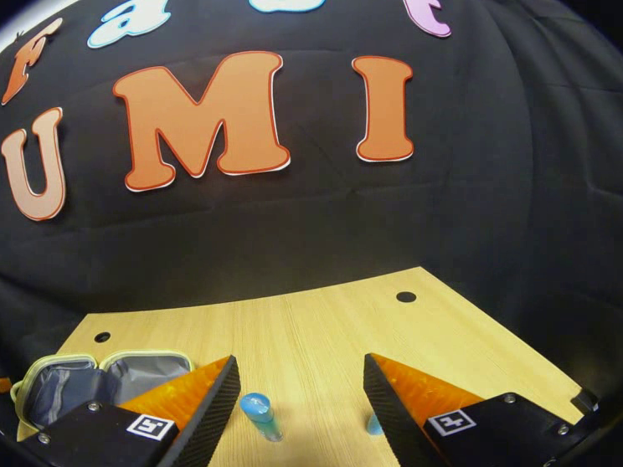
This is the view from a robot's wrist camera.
From the lens, the upright blue-capped bottle at (261, 416) is about 238 millimeters away.
The camera is separated from the point at (304, 336) by 554 millimeters.
The point at (307, 125) appears at a camera distance of 543 millimeters.
Weighing the point at (310, 265) against the point at (364, 125) for camera distance, the nearer is the point at (364, 125).
Relative to the camera, the point at (224, 281) sits at a depth of 667 millimeters.
The direct distance between the upright blue-capped bottle at (261, 416) and the point at (135, 180) works out to 559 millimeters.
By my estimate, the point at (135, 180) is 490 millimeters from the camera.
